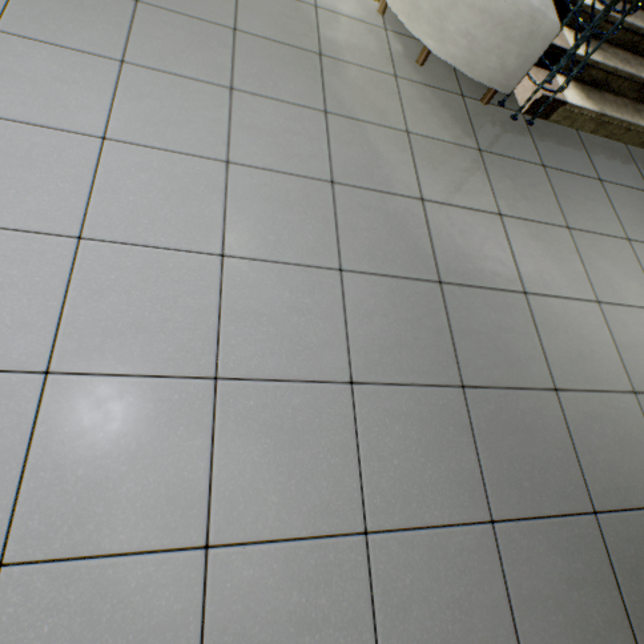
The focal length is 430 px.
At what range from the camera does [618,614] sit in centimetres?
158

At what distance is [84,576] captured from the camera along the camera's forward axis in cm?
116

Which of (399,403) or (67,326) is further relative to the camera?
(399,403)

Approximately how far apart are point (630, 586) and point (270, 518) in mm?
1409

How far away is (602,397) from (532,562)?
880 mm

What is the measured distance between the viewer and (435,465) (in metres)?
1.60

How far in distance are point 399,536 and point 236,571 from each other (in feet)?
1.77

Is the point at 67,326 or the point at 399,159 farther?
the point at 399,159

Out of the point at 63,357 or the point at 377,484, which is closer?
the point at 63,357

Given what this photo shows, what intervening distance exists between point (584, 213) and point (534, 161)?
46 cm

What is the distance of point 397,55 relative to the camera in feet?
8.92

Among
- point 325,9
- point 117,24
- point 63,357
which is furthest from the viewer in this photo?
point 325,9

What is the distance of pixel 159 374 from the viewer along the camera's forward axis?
142 centimetres

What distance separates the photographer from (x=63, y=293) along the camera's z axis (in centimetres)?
143

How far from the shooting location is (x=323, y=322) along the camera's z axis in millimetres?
1700

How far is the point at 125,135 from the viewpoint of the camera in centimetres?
177

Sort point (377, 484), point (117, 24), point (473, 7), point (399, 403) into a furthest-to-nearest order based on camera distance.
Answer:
point (473, 7) → point (117, 24) → point (399, 403) → point (377, 484)

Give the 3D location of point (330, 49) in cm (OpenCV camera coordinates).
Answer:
(5, -166, 250)

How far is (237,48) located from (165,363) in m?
1.80

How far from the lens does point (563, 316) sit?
2.16 meters

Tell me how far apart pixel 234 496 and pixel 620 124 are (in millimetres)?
3572

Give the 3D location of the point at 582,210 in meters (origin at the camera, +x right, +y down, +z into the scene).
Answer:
(1.64, -0.71, 2.63)

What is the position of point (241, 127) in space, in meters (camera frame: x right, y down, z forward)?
(-0.38, -0.94, 2.00)
